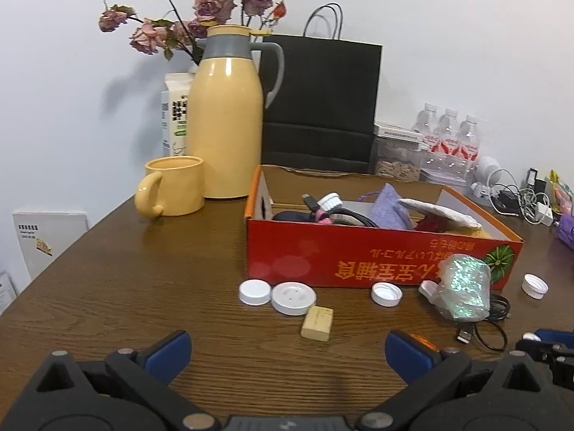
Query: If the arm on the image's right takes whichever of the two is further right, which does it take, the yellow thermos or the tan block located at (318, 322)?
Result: the tan block
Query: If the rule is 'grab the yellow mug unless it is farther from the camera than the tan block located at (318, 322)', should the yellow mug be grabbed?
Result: no
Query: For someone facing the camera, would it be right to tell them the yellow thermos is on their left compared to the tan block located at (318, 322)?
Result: no
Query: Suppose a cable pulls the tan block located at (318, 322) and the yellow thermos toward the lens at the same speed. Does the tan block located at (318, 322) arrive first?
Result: yes
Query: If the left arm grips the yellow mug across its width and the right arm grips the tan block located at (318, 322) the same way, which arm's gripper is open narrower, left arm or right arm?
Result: right arm
